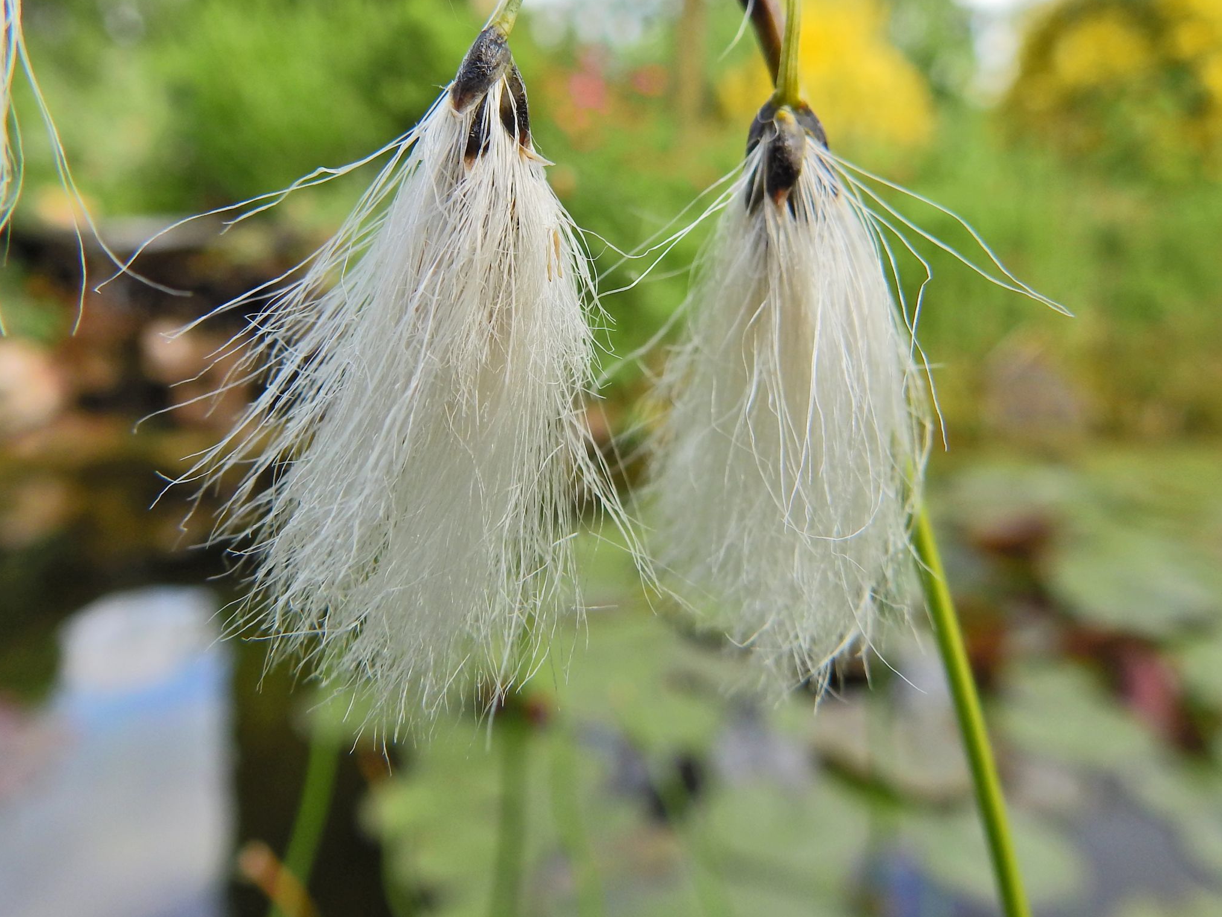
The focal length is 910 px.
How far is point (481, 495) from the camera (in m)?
0.06
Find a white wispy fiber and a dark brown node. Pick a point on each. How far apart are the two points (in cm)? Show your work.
White wispy fiber: at (423, 421), depth ≈ 5.7 cm
Dark brown node: at (781, 154), depth ≈ 5.7 cm
Offset in the image plane ≈ 2.8 cm
Depth offset = 5.7 - 5.7 = 0.0 cm
Straight-line distance = √(offset in the image plane² + depth offset²) = √(2.8² + 0.0²) = 2.8 cm
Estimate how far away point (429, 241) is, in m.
0.06
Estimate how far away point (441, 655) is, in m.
0.06
